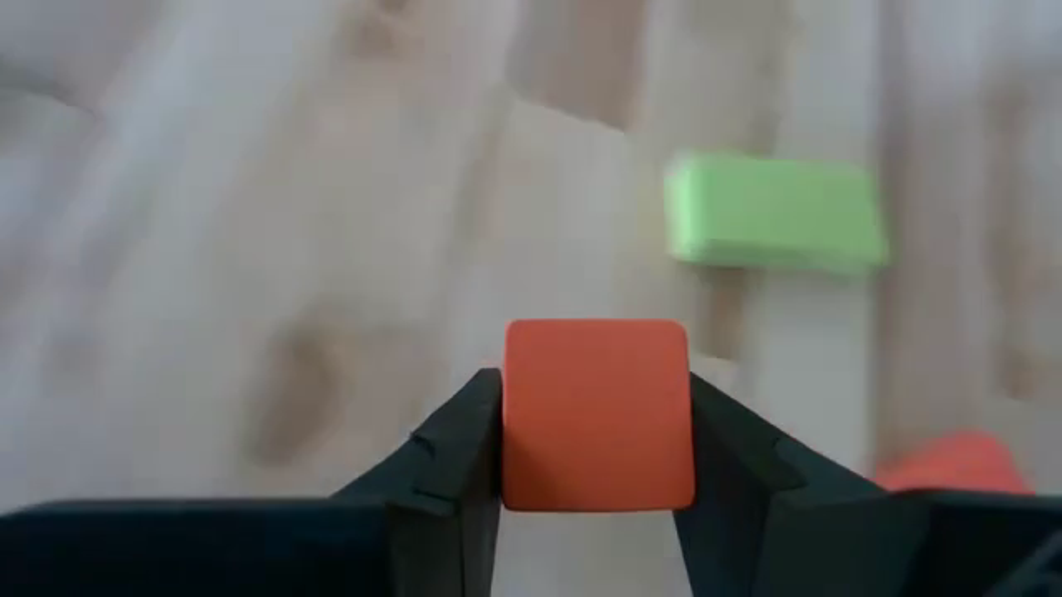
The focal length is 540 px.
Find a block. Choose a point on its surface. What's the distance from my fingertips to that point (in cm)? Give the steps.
Where the fingertips would meet: pixel (584, 397), depth ≈ 11.0 cm
Block: pixel (594, 373), depth ≈ 8.3 cm
Ahead = object depth - fingertip depth = 8.3 - 11.0 = -2.7 cm
Right of the fingertips ≈ -0.1 cm
Down from the fingertips ≈ -0.8 cm
Distance = sqrt(ahead^2 + right^2 + down^2) = sqrt((-2.7)^2 + (-0.1)^2 + (-0.8)^2) = 2.8 cm
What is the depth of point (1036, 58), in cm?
21.1
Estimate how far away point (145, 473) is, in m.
0.116
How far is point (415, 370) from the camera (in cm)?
13.3
